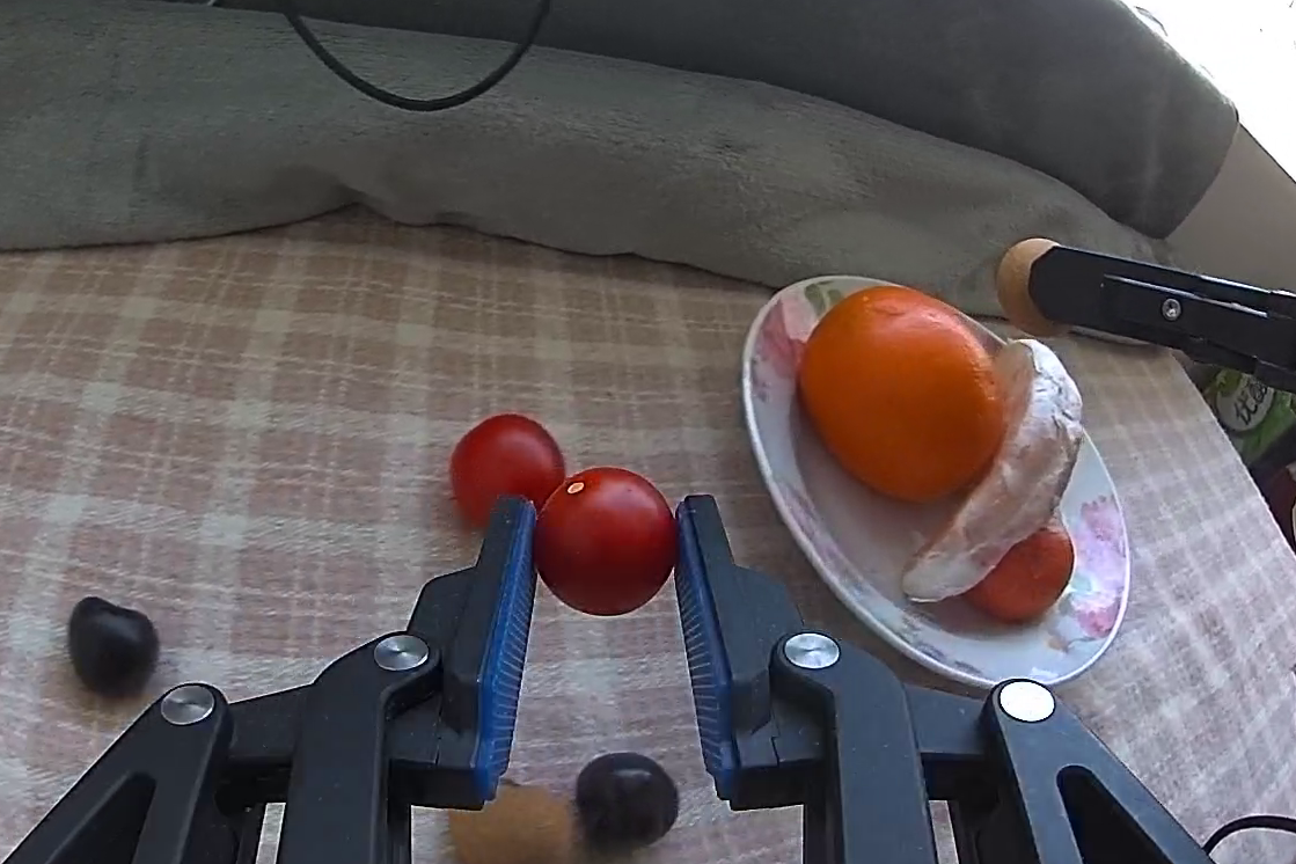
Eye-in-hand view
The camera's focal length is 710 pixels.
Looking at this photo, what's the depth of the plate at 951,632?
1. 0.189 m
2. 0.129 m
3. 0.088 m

1.

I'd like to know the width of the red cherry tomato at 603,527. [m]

0.024 m

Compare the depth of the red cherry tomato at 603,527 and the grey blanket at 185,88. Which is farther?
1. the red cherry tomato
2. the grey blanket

2.

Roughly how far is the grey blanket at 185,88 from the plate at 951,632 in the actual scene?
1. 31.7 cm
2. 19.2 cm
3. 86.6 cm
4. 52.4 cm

1.

